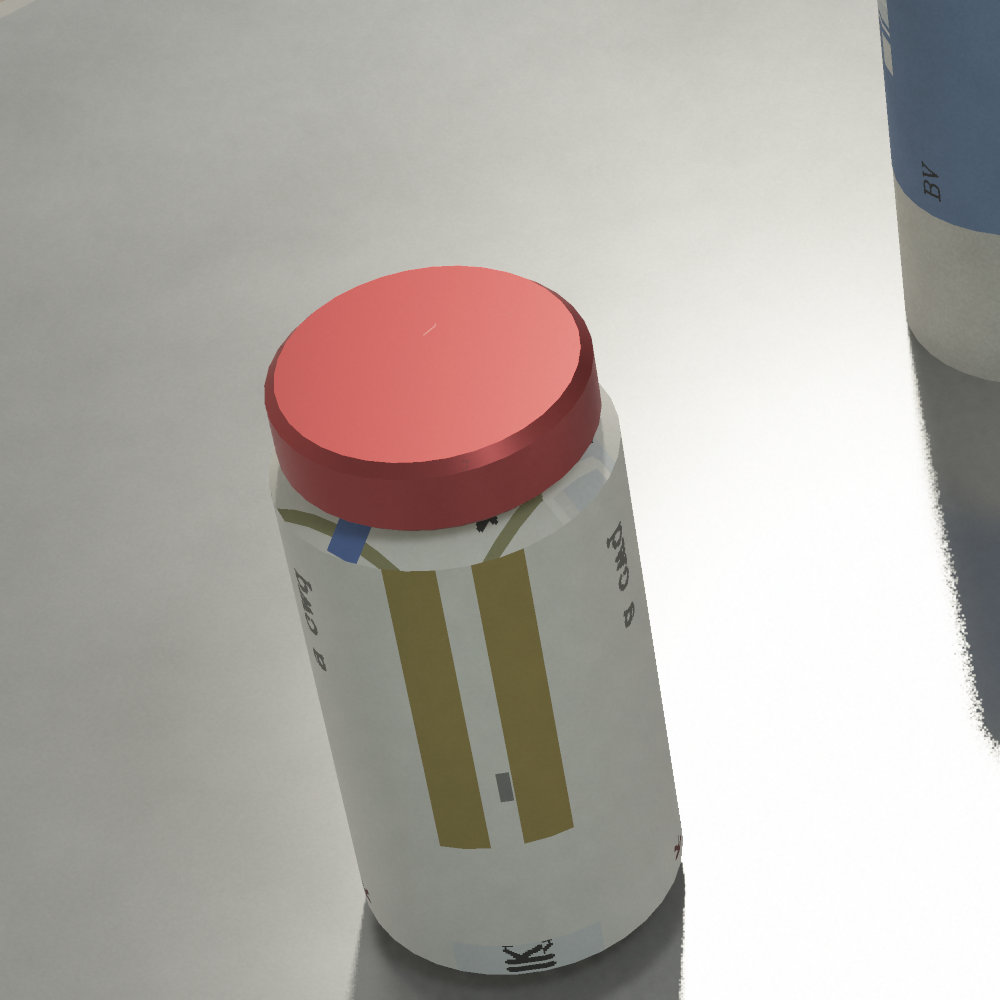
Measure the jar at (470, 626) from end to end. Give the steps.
True size ≈ 13.3 cm
Opposite edges: (415, 269), (524, 973)
Size in pixels = √((524 - 415)² + (973 - 269)²) = 712 px
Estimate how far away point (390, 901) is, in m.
0.708
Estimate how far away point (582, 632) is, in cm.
66.1
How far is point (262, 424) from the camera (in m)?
0.846
